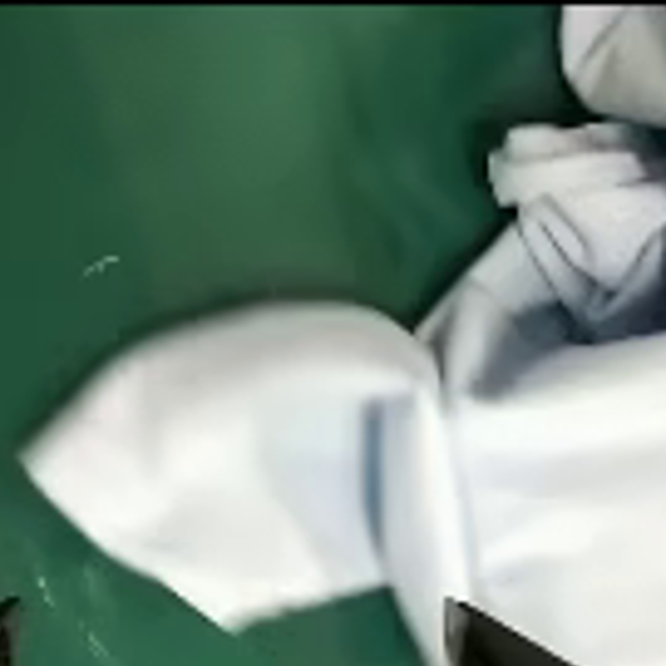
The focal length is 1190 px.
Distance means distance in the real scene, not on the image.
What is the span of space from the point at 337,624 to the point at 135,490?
90 millimetres

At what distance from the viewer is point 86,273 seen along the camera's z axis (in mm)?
300

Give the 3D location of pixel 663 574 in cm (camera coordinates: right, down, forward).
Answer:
(9.7, 7.1, 35.3)

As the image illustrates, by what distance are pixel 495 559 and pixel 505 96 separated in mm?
135

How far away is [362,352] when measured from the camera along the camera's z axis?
0.323 meters

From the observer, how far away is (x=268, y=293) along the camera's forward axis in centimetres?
32.7

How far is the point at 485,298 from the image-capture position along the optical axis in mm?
353

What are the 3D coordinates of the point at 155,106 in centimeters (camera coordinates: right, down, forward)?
(-4.5, -5.7, 30.2)

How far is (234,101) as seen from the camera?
0.312 m

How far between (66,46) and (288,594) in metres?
0.161

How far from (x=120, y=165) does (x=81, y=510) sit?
0.290 ft

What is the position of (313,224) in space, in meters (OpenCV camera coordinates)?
(-0.006, -0.030, 0.330)

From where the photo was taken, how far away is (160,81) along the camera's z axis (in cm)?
30.1

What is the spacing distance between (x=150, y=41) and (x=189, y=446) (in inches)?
4.02

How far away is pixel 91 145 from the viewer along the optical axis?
29.5cm

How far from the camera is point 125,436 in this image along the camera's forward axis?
0.300 metres

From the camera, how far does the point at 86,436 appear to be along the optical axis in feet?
0.973

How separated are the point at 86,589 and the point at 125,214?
0.332 ft
